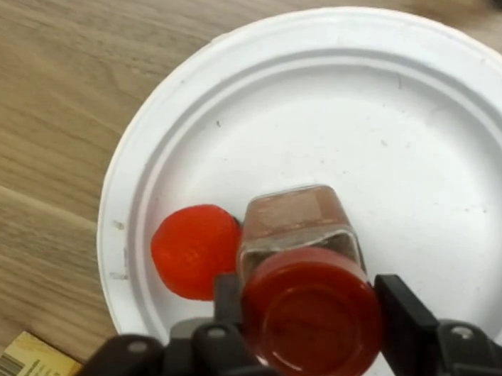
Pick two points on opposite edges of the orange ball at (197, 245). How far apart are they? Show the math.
Physical span ≈ 4.3 cm
Edge pixels: (166, 286), (225, 211)
Span in the image = sqrt((225 - 166)^2 + (286 - 211)^2) = 95 px
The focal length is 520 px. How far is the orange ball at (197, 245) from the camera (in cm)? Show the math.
Distance from the camera = focal length * physical span / span in the image = 520 * 4.3 / 95 = 23.5 cm
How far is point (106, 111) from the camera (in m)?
0.251
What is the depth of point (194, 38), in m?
0.238
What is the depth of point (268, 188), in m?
0.252
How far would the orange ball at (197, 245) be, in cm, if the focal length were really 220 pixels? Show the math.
Distance from the camera = focal length * physical span / span in the image = 220 * 4.3 / 95 = 10.0 cm
